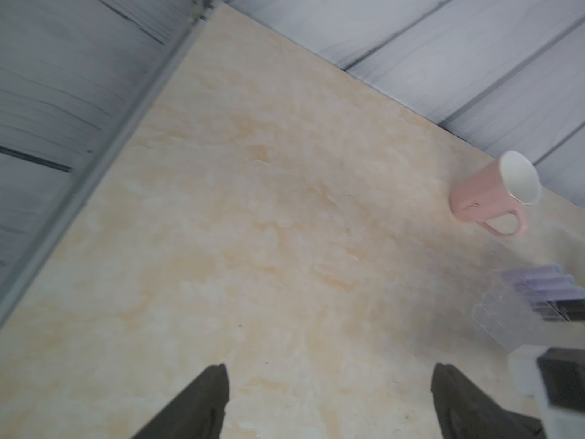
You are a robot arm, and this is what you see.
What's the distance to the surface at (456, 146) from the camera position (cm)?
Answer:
47.6 cm
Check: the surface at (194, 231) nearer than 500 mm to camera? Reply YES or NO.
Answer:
YES
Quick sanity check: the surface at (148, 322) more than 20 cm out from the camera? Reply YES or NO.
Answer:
YES
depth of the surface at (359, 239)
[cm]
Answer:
37.0 cm
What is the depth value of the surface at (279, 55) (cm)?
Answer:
44.8 cm
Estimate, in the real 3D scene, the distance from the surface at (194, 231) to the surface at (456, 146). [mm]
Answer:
510 mm
